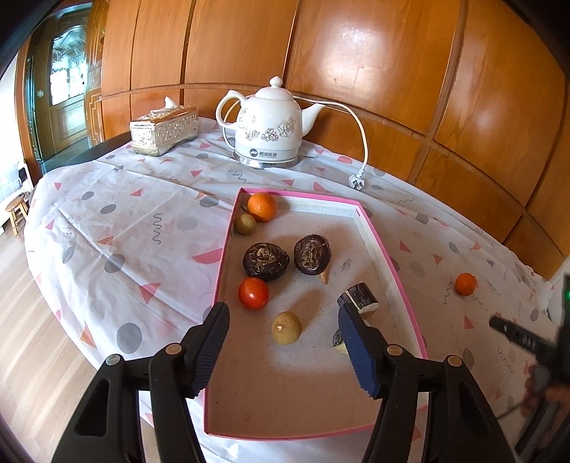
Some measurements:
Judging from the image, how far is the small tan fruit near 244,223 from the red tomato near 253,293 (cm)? The distance is about 10.3 cm.
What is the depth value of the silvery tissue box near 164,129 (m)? It's 0.415 m away.
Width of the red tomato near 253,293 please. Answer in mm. Roughly 29 mm.
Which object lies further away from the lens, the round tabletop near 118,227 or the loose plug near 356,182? It's the loose plug.
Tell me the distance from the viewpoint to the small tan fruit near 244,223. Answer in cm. Depth: 26.0 cm.
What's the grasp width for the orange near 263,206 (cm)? Probably around 4.0 cm.
